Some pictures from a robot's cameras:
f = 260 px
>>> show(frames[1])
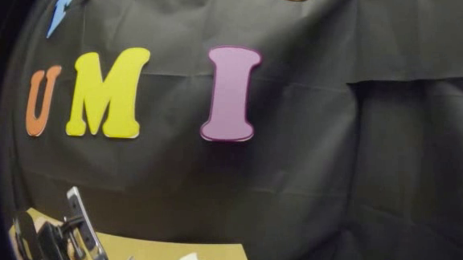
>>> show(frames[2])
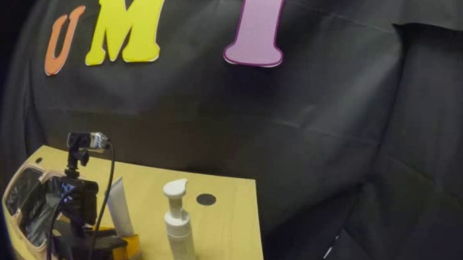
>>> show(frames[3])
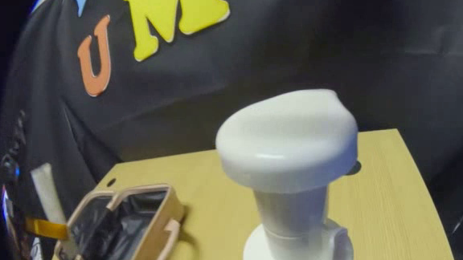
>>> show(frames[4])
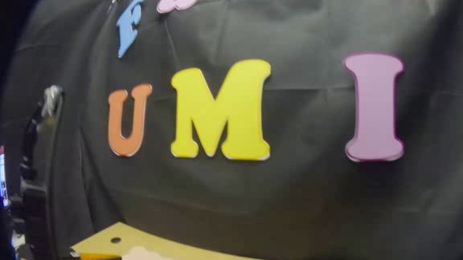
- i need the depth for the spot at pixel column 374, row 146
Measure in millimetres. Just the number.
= 637
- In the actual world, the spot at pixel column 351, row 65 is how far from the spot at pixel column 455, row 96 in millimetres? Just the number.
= 333
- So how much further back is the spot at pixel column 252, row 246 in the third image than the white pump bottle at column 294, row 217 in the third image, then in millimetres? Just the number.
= 29
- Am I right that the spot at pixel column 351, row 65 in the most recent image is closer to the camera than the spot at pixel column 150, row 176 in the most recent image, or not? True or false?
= true
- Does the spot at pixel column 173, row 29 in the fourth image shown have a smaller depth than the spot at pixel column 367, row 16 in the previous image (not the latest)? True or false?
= false
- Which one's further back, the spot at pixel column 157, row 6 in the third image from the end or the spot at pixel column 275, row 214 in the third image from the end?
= spot at pixel column 275, row 214 in the third image from the end
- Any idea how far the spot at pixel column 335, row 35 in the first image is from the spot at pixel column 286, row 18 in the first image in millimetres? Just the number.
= 213
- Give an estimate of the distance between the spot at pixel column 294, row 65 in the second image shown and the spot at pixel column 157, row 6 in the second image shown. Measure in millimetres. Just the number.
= 506
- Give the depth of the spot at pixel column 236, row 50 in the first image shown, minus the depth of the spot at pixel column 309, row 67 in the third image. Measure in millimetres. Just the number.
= 243
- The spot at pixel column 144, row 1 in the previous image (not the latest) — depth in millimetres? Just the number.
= 674
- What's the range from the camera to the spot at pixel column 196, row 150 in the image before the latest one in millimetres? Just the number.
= 864
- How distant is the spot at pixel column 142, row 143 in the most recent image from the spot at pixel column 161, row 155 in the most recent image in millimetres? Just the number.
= 118
